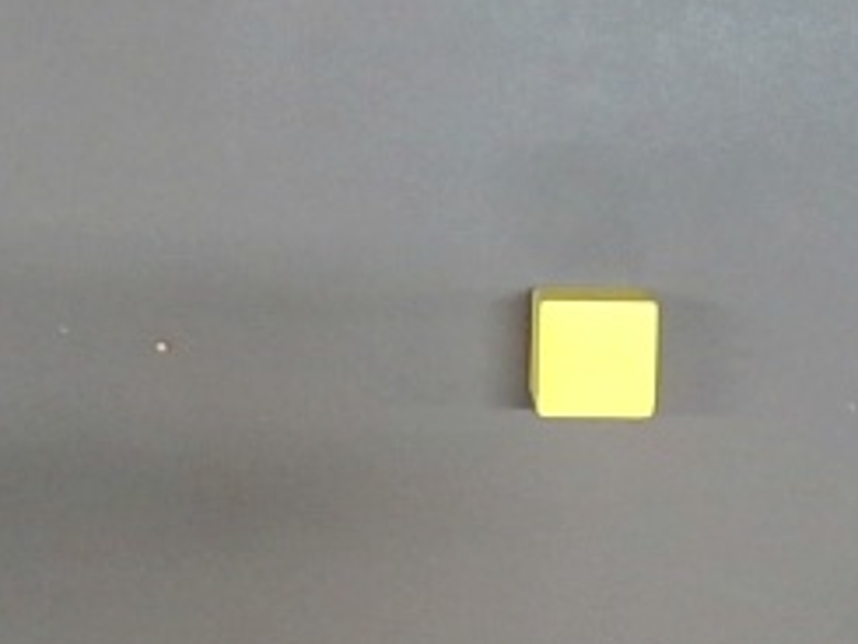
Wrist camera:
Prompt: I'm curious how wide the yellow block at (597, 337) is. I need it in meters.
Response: It's about 0.052 m across.

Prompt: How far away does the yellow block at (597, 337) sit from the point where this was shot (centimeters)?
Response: I'd estimate 56.3 cm.

